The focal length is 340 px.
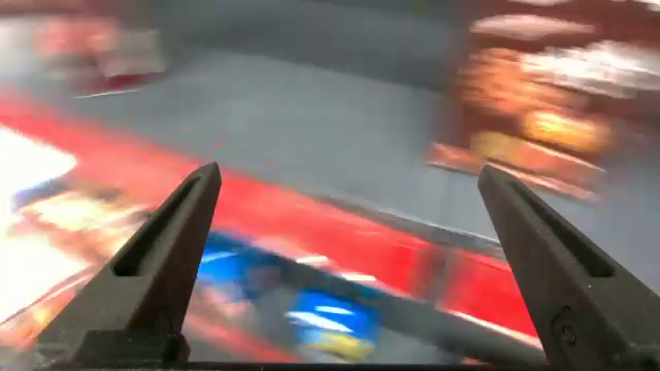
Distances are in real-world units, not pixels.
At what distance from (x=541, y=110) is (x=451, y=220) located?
0.074 meters

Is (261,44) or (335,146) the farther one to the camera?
(261,44)

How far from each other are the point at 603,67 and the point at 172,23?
1.366 feet

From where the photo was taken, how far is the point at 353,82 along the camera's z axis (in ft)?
0.968

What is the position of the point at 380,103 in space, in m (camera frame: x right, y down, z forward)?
(0.042, -0.066, 0.274)

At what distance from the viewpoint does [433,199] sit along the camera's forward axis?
0.207 m

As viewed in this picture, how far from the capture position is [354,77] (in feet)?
0.985

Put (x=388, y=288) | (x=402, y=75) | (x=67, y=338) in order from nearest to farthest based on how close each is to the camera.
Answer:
(x=67, y=338) → (x=388, y=288) → (x=402, y=75)

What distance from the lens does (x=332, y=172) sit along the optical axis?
224 millimetres

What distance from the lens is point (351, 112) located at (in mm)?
266

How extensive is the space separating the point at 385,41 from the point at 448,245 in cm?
24.2

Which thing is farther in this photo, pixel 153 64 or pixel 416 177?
pixel 153 64

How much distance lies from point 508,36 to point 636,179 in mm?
139

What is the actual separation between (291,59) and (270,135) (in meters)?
0.115

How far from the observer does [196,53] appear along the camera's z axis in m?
0.342

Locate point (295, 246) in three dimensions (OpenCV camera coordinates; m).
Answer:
(-0.022, 0.042, 0.230)

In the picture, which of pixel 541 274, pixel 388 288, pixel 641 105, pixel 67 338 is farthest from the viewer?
pixel 388 288

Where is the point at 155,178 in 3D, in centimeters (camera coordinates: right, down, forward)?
(-13.2, -0.4, 25.7)

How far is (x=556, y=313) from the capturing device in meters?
0.081

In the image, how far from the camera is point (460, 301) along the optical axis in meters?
0.194

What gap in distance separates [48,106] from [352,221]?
0.273m

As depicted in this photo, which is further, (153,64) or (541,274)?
(153,64)

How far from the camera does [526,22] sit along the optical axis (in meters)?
0.149
